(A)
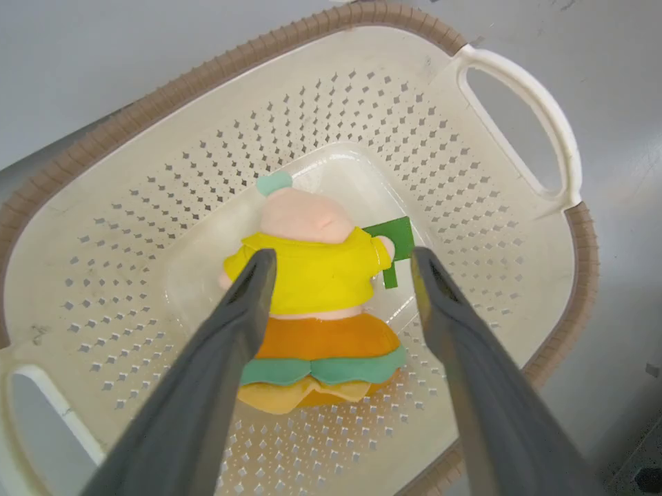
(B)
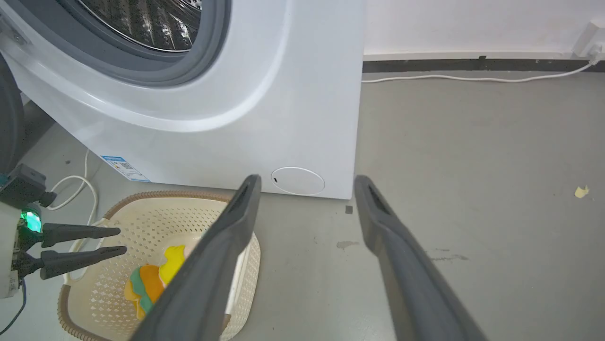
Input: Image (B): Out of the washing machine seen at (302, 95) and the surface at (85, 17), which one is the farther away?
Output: the surface at (85, 17)
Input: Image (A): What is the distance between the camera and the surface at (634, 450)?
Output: 12.3in
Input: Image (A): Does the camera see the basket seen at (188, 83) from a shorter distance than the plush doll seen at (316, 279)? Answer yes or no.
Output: yes
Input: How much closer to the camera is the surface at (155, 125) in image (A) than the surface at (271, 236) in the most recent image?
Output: 13.0in
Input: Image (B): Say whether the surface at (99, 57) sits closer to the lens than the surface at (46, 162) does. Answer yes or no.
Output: yes
